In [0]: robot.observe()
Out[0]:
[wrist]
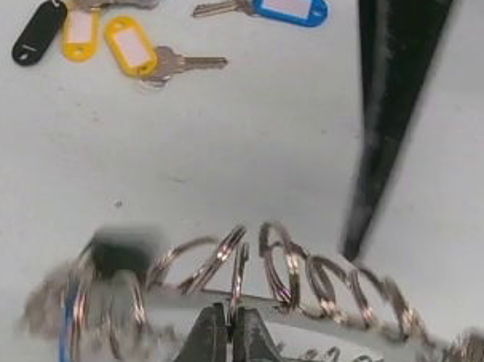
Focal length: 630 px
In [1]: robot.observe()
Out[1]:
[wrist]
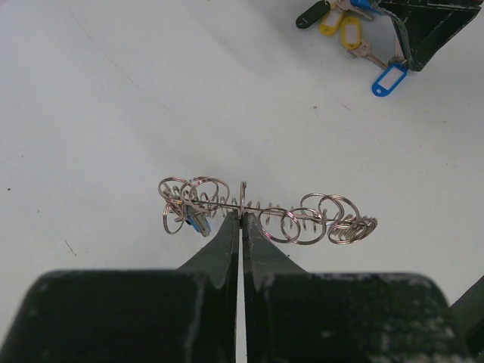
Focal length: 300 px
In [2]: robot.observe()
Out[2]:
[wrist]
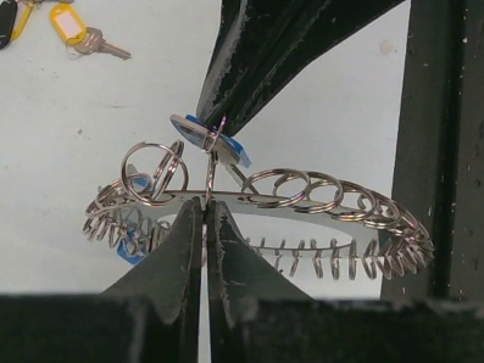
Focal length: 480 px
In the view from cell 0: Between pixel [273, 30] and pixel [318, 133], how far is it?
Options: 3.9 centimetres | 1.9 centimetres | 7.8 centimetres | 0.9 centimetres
7.8 centimetres

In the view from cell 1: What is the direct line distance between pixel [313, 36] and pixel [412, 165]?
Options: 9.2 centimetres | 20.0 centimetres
20.0 centimetres

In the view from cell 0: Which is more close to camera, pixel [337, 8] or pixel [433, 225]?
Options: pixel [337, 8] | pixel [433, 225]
pixel [433, 225]

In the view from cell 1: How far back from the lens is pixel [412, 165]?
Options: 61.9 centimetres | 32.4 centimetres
32.4 centimetres

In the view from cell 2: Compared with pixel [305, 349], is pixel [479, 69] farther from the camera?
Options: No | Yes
Yes

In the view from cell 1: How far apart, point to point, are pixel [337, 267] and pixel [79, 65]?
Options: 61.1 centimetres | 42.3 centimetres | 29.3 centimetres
42.3 centimetres

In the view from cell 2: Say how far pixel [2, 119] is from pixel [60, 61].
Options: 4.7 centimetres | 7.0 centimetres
7.0 centimetres

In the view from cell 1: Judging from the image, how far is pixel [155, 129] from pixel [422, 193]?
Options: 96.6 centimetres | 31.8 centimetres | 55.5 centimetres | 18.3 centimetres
31.8 centimetres

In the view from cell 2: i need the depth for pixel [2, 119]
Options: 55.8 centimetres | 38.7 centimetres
38.7 centimetres

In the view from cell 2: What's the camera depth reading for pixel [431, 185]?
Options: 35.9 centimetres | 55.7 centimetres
35.9 centimetres

